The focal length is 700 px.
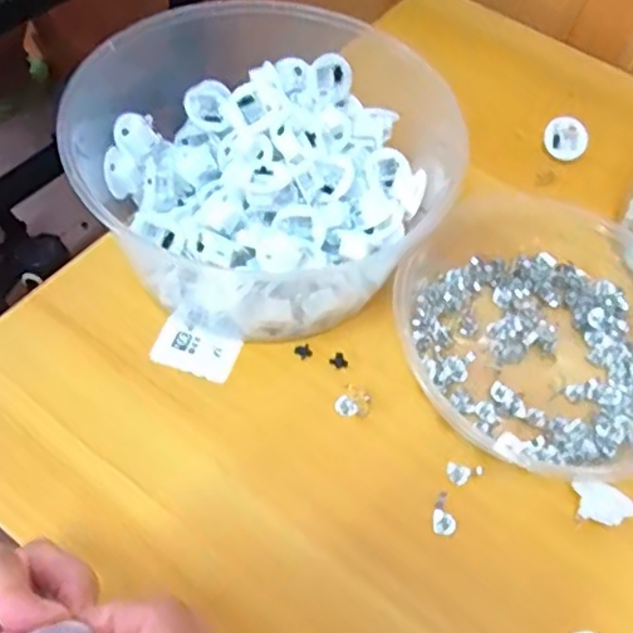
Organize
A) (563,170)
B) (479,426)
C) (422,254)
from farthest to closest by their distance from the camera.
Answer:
(563,170) > (422,254) > (479,426)

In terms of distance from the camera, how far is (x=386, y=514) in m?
0.380

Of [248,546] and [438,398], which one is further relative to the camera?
[438,398]

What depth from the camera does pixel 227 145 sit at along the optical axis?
44.8cm

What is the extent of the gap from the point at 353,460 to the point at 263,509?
57 mm

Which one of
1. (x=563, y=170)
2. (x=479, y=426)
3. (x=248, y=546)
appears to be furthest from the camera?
(x=563, y=170)

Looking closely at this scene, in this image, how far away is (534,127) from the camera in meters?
0.550

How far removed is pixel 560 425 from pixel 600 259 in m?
0.139

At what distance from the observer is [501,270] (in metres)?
0.474

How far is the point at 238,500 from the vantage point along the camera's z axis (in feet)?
1.217

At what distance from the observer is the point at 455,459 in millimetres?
399

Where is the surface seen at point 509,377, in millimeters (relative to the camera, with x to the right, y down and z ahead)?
(118, 37, 432)

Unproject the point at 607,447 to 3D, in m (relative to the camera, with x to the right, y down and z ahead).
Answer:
(0.168, 0.076, 0.410)

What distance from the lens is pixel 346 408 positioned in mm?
408

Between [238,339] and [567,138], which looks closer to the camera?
[238,339]

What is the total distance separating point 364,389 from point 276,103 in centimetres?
19.3

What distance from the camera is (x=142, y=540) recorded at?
36.2 centimetres

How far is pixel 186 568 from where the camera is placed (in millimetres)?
360

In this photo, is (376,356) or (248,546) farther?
(376,356)

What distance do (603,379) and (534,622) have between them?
0.152m

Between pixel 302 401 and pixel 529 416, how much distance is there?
0.442ft

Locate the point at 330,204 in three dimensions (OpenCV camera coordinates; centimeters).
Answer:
(0.9, -7.0, 43.2)

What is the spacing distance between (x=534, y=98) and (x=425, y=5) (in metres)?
0.149
